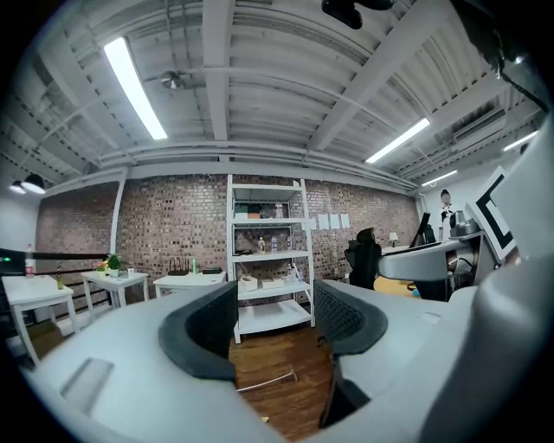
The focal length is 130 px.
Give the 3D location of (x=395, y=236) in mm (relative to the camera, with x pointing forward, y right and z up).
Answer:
(2611, 2943, -434)

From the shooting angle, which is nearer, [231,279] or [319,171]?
[231,279]

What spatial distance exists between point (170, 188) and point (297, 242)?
235.5 cm

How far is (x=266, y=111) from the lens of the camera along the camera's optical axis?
61.94 inches

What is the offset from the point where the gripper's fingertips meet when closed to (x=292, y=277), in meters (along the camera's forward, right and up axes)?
(1.559, 0.189, -0.729)

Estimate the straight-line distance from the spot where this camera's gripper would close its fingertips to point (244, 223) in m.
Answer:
1.41

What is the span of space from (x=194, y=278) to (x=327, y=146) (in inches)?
126.26

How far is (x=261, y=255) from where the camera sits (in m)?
1.41

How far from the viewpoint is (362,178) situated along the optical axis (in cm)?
305.8

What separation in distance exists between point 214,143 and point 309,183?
6.070 feet

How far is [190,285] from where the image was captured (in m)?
1.16

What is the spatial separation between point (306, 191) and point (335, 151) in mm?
1182

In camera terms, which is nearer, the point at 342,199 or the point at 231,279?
the point at 231,279

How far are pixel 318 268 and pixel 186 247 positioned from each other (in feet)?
7.37

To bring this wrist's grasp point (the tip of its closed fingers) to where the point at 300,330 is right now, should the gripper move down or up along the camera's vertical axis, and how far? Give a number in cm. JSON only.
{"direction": "down", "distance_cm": 136.7}

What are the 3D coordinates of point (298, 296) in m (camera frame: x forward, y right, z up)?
(2.040, 0.355, -1.325)

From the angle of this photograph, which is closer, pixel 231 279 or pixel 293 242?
pixel 231 279

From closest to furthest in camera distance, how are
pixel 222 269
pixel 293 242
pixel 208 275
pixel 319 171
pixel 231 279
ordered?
pixel 231 279 → pixel 208 275 → pixel 222 269 → pixel 293 242 → pixel 319 171

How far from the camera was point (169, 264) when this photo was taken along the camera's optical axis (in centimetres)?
159.6

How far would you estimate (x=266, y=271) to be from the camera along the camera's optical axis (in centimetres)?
199.2

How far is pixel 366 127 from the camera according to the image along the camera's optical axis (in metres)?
1.79

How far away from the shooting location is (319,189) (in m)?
2.59

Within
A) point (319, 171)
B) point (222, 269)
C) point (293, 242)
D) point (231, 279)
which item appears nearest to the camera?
point (231, 279)

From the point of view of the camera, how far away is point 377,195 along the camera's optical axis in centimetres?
318.0

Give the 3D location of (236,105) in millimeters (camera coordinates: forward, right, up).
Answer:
(1411, -559, 1570)

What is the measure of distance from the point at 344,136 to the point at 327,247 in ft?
7.05

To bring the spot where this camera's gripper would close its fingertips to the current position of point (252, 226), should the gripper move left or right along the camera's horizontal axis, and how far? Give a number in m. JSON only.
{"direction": "left", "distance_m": 0.401}
